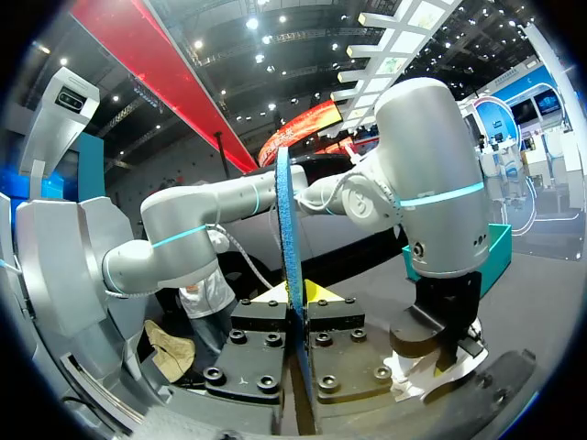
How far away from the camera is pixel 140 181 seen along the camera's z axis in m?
5.432

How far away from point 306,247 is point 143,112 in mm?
6051

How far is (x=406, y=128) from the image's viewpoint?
13.7 cm

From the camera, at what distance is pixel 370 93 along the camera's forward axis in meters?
6.195

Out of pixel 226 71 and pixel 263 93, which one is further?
pixel 263 93

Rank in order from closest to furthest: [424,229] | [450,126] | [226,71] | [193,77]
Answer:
[450,126], [424,229], [193,77], [226,71]

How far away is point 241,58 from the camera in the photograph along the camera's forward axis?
152.55 inches

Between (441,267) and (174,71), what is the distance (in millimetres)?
5201

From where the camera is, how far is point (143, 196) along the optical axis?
5364 millimetres

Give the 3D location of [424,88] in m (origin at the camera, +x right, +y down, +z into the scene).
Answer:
(0.108, -0.105, 0.116)

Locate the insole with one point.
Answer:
(286, 238)

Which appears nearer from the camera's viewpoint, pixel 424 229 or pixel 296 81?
pixel 424 229

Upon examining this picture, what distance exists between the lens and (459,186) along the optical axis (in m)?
0.118

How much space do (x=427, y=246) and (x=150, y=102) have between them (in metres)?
6.498

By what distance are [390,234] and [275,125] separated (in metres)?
5.840

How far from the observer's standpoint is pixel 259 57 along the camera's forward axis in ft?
13.195

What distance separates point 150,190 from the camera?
554.6cm

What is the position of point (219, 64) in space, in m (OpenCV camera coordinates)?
(-2.094, -3.932, 3.821)
